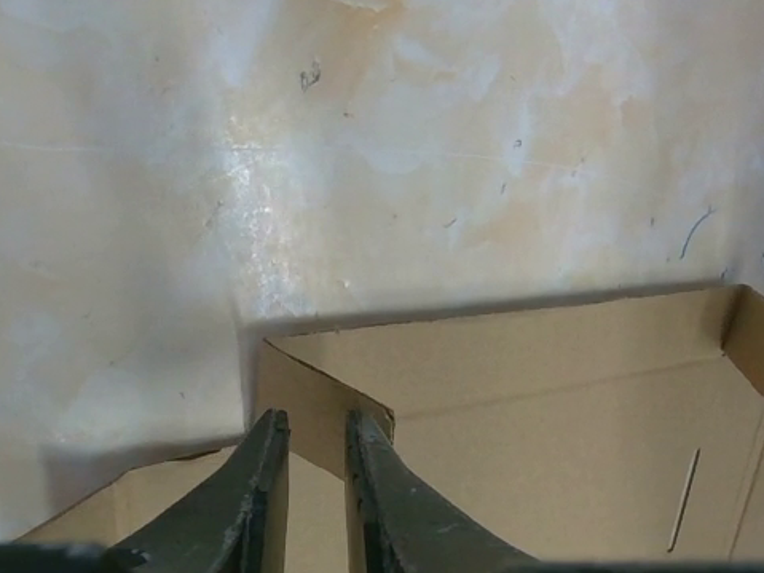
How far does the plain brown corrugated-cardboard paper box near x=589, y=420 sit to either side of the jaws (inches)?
right: 3.7 in
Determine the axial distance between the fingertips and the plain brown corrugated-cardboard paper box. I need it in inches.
approximately 2.0 in
